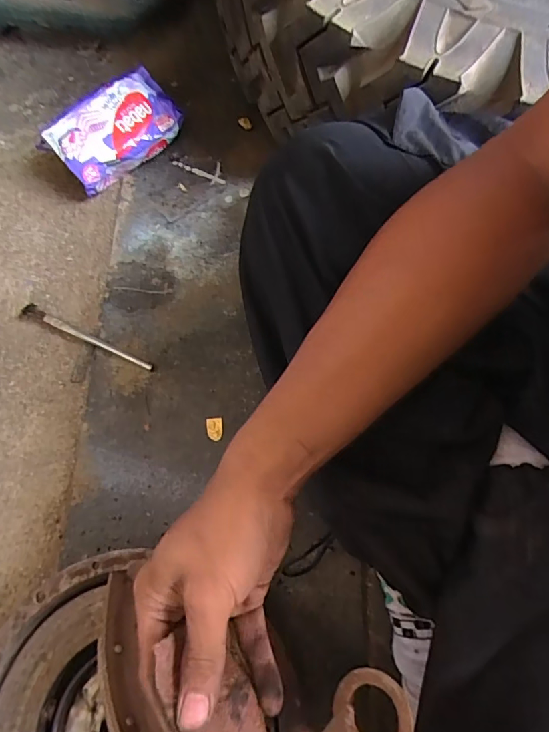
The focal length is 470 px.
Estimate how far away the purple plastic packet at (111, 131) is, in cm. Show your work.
Edges: (67, 168), (166, 94)
Real size parallel to the image plane ≈ 15.0 cm
Size in the image = sqrt((166 - 67)^2 + (168 - 94)^2) = 124 px
Depth = focal length * real size / size in the image = 470 * 15.0 / 124 = 56.9 cm
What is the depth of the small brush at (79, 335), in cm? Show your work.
Edges: (21, 309), (153, 366)
Real size parallel to the image plane ≈ 16.1 cm
Size in the image = sqrt((153 - 21)^2 + (366 - 309)^2) = 144 px
Depth = focal length * real size / size in the image = 470 * 16.1 / 144 = 52.5 cm
